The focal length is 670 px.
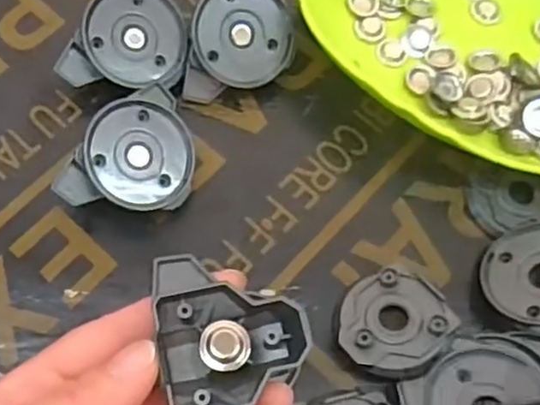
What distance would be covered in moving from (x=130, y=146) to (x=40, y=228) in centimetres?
4.8

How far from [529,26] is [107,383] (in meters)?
0.247

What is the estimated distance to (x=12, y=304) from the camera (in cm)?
24.4

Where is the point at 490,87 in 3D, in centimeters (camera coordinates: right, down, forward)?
(9.1, -4.7, 29.2)

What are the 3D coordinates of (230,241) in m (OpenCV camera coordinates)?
(-0.016, 0.016, 0.264)

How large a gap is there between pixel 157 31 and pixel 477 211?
0.150m

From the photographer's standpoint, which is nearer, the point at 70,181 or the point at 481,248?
the point at 70,181

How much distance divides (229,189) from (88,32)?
3.31 inches

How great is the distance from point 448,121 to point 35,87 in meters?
0.173

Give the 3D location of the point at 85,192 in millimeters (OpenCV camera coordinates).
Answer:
(-70, -4, 250)

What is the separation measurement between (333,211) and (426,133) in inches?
2.10

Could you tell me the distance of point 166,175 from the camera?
10.15 inches

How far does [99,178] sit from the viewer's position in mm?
245

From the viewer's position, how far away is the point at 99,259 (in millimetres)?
256

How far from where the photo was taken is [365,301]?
0.255 meters

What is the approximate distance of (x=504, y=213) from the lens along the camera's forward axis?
277 mm

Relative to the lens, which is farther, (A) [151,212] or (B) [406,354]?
(A) [151,212]

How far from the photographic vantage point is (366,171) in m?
0.282

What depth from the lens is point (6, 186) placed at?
0.862 feet

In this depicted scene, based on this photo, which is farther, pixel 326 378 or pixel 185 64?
pixel 185 64

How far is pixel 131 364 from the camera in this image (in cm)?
17.7
